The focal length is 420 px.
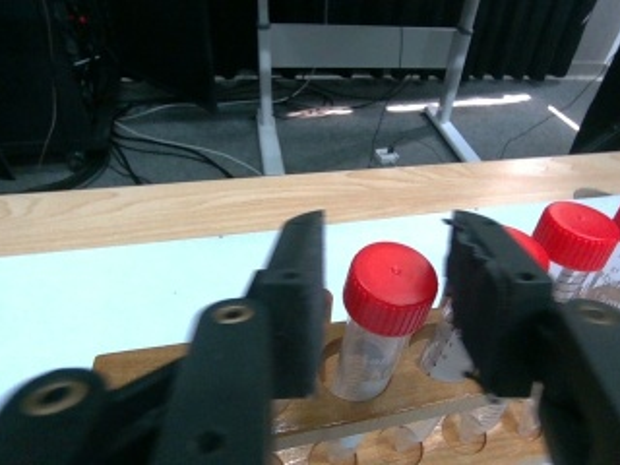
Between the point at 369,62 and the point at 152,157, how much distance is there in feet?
2.831

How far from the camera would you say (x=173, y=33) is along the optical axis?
1.451 m

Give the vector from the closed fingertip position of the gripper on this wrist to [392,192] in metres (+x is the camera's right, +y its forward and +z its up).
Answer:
(0.055, 0.266, 0.044)

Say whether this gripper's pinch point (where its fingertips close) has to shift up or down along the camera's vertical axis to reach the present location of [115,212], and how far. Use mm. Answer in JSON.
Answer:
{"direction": "up", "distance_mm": 24}

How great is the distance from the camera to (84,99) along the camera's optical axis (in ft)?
4.485

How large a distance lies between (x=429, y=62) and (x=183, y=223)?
1545 millimetres

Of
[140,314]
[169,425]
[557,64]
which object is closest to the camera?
[169,425]

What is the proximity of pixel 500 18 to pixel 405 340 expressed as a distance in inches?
92.05

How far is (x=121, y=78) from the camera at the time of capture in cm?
181.3

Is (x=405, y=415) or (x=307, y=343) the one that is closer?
(x=307, y=343)

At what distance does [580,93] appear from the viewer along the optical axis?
84.77 inches

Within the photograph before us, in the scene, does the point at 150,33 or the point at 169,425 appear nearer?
the point at 169,425

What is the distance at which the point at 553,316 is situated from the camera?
6.6 centimetres

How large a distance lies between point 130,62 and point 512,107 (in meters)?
1.704

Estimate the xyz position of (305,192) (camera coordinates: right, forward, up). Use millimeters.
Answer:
(-3, 374, 35)

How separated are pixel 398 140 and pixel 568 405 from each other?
5.494 feet

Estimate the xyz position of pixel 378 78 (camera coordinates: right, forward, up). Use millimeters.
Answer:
(356, 2130, 789)

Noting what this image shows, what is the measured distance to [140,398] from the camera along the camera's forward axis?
0.063 metres

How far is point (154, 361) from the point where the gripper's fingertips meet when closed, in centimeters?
6.6

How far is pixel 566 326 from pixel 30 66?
1377 millimetres

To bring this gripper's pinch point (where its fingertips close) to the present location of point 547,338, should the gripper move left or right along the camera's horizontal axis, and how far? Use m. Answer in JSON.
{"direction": "right", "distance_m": 0.019}

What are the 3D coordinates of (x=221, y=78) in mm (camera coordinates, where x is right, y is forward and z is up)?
(-406, 2011, 721)

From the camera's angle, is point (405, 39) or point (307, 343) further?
point (405, 39)

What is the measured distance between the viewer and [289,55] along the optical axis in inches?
59.91

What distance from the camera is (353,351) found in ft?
0.340

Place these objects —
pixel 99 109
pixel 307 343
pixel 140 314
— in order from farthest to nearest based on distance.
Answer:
pixel 99 109 > pixel 140 314 > pixel 307 343

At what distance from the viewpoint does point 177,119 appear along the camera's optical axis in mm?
1721
